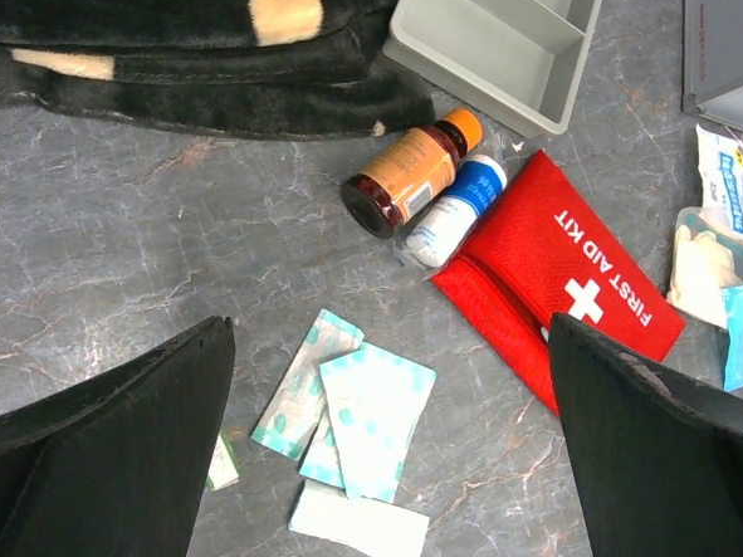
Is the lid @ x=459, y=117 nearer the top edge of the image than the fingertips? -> Yes
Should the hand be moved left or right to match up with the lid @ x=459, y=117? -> Right
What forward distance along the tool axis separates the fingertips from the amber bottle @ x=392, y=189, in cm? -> 15 cm
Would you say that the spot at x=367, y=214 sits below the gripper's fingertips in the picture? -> No
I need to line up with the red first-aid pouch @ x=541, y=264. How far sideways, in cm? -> Right 10 cm
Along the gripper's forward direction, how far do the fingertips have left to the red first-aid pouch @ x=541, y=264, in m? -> 0.16 m
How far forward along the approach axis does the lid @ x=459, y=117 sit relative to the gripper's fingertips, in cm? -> 22 cm
